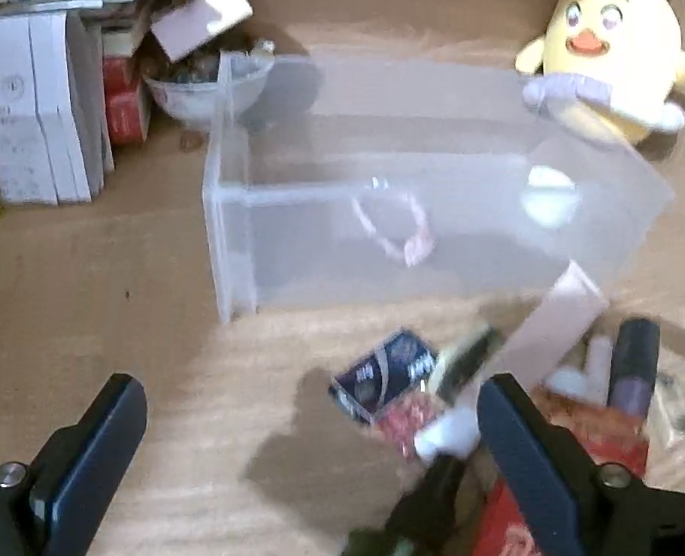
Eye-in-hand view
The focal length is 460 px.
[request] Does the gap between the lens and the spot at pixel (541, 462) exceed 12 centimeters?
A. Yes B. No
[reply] B. No
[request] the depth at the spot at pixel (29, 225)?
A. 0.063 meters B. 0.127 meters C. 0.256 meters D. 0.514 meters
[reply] C. 0.256 meters
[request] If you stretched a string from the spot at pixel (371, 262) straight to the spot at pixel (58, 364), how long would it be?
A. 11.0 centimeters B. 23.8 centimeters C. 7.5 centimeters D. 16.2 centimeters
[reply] D. 16.2 centimeters
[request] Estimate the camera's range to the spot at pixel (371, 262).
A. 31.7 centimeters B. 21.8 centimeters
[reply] B. 21.8 centimeters
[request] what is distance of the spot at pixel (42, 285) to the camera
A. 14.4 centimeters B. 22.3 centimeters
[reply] B. 22.3 centimeters
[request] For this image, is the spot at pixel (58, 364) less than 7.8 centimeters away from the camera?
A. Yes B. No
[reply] B. No
